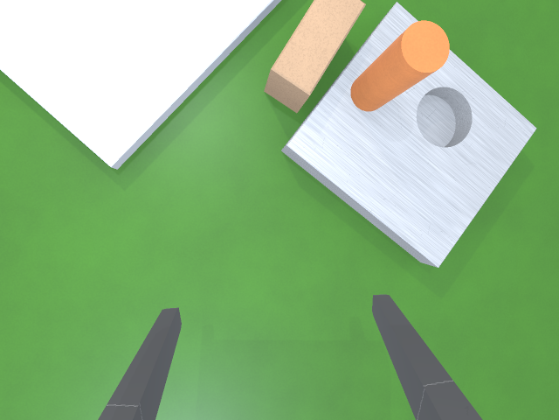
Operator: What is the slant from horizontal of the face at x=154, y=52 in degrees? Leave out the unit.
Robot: 0
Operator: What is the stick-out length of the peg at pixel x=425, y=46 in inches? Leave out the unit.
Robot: 2
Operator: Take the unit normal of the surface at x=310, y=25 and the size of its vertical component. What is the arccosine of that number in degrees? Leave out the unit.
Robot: 0
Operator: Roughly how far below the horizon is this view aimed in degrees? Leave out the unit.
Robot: 82
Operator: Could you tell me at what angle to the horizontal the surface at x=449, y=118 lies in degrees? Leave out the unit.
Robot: 0
